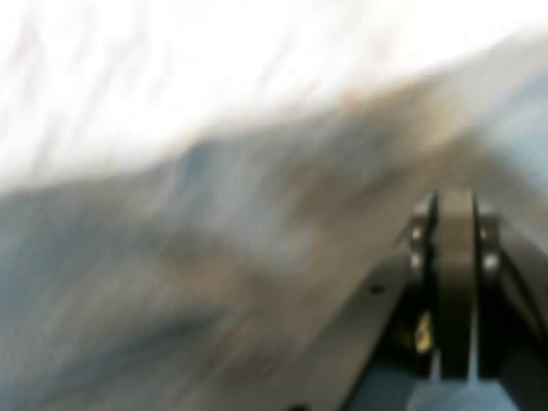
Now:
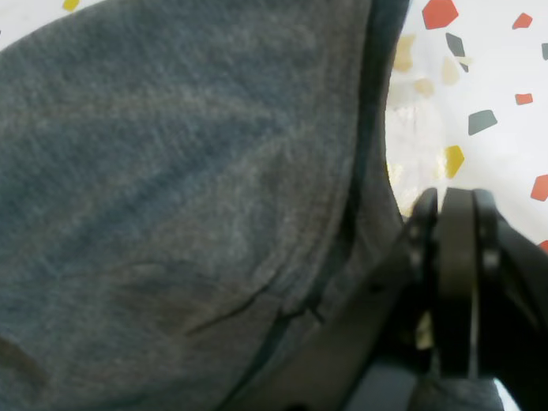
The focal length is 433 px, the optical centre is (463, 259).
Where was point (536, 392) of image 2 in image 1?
on the gripper
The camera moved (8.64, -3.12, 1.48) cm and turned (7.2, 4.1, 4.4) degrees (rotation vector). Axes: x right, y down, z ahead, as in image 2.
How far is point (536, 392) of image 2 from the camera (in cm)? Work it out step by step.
Same point in image 1: it moves with the camera, so can't triangulate
Depth by eye: about 8.1 cm
